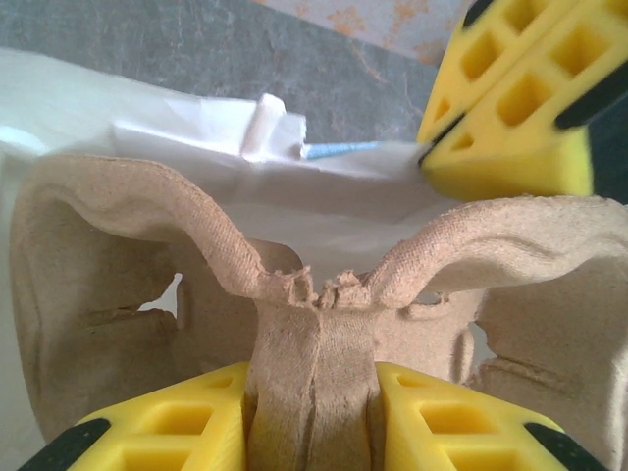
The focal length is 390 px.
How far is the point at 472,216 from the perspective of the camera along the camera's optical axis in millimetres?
72

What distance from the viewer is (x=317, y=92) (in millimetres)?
490

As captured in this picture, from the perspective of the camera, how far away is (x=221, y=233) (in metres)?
0.067

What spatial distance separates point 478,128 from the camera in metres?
0.089

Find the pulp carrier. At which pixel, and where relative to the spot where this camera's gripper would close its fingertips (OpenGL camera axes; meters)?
(128, 226), offset (-0.043, 0.037, 0.005)

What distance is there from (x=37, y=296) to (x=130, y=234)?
0.114ft

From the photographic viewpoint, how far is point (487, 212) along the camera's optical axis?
72 millimetres

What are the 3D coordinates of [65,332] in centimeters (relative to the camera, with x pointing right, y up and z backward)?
(-6.9, -2.7, -10.8)

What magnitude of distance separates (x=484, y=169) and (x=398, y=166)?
2.2 centimetres

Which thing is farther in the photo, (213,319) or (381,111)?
(381,111)

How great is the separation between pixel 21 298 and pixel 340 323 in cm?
8.9

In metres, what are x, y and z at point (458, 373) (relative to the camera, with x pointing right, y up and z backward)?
(0.050, -0.046, -0.129)

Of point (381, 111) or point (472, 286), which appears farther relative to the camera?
point (381, 111)

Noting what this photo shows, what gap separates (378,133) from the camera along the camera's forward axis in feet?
1.619

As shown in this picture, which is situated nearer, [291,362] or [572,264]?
[291,362]

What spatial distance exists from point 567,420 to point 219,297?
0.366 ft

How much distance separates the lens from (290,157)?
0.098m

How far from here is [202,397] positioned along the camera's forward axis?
0.071m
